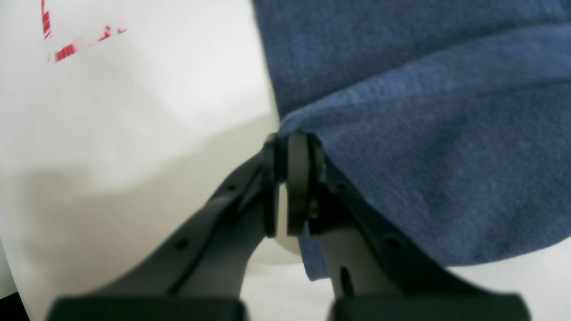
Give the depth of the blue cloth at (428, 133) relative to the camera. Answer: 12.6cm
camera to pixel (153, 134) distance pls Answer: 18.1cm
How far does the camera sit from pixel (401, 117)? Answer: 12.7cm
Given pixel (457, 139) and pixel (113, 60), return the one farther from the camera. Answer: Pixel (113, 60)
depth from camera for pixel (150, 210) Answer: 18.7cm
